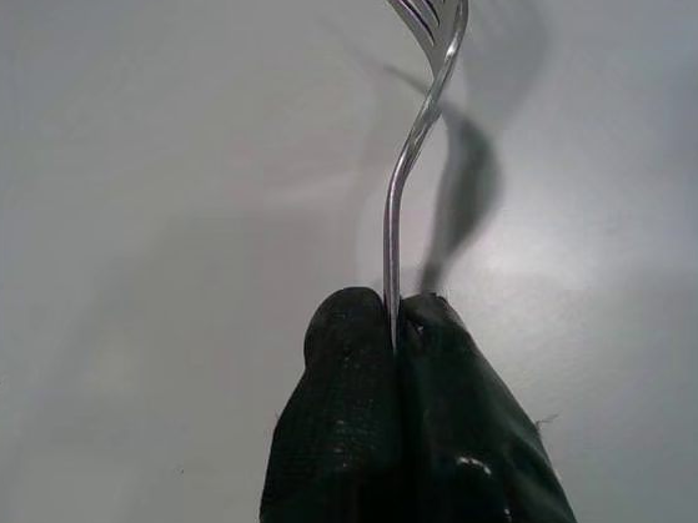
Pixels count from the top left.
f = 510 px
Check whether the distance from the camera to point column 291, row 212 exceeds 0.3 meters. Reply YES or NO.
NO.
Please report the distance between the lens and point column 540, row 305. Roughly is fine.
0.10 meters.
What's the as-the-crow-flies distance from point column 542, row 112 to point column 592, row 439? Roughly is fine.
0.07 meters.
